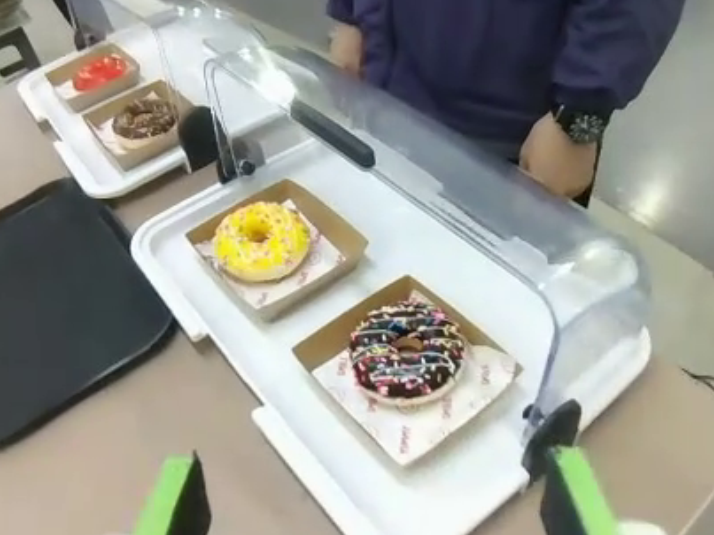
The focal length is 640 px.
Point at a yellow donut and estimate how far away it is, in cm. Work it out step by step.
Pixel: (261, 241)
Edges: (213, 241), (309, 241)
Span in the image = 309 − 213 = 96 px
Real span ≈ 9.4 cm
Distance = focal length × real span ÷ span in the image = 640 × 9.4 ÷ 96 = 62.7 cm
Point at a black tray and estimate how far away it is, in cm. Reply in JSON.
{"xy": [39, 309], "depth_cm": 62.7}
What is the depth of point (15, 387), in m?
0.559
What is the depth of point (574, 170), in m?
0.707
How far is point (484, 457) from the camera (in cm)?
46.8
